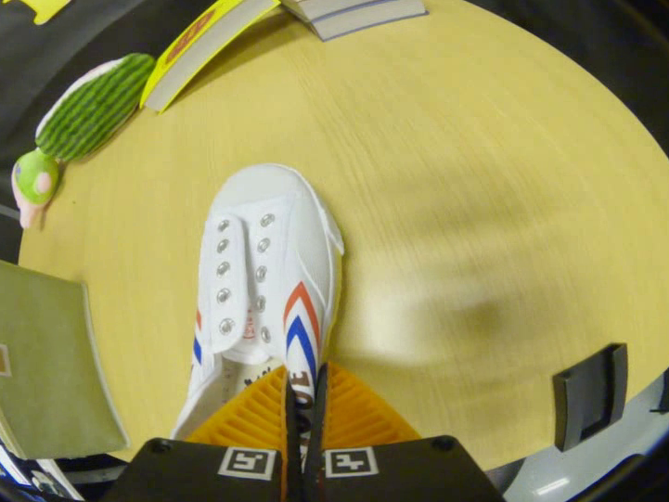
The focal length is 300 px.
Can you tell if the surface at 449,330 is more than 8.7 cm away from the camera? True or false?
True.
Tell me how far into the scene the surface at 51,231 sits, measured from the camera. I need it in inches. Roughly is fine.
About 17 in.
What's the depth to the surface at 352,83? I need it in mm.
About 263 mm.
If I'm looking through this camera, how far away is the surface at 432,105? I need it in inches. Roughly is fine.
About 9 in.
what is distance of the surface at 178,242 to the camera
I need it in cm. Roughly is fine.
About 28 cm.
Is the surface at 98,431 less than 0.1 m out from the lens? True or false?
False.
